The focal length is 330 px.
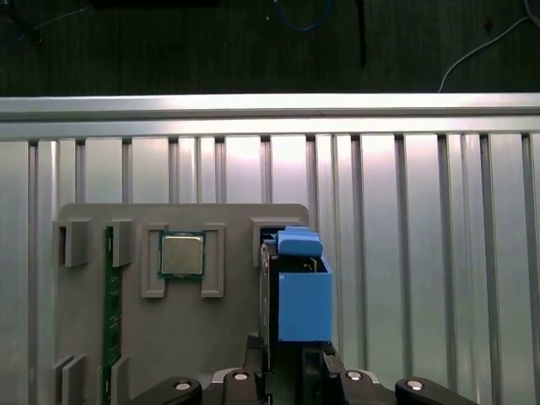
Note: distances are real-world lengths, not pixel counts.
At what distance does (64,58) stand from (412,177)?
1.23 m

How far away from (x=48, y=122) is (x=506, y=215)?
411 mm

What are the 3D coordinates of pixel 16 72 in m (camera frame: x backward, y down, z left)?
(-1.086, -0.442, 0.836)

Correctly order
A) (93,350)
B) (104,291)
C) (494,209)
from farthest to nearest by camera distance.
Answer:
(494,209), (93,350), (104,291)

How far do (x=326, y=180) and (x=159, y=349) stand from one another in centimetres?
19.8

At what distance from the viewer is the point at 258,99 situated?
0.956 feet

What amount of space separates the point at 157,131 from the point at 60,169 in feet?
0.29

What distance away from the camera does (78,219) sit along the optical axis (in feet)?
0.89

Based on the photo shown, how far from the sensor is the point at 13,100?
27.9 cm

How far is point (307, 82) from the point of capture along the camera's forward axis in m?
1.13

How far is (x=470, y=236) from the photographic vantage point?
29.6cm

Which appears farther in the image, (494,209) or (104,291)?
(494,209)

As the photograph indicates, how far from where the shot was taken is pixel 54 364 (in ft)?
0.90

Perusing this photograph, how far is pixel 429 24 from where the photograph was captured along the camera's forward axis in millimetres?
1172

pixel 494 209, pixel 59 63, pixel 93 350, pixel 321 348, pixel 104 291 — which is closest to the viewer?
pixel 321 348

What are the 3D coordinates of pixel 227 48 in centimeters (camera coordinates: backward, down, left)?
(-112.0, -53.2, 14.5)

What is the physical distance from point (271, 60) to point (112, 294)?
41.06 inches

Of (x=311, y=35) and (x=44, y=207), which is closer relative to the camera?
(x=44, y=207)

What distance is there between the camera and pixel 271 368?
0.12 metres

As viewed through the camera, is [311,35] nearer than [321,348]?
No

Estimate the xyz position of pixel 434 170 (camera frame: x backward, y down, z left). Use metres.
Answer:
(-0.297, -0.032, -0.147)

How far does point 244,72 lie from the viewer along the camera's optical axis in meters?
1.12

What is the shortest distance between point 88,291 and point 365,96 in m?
0.29
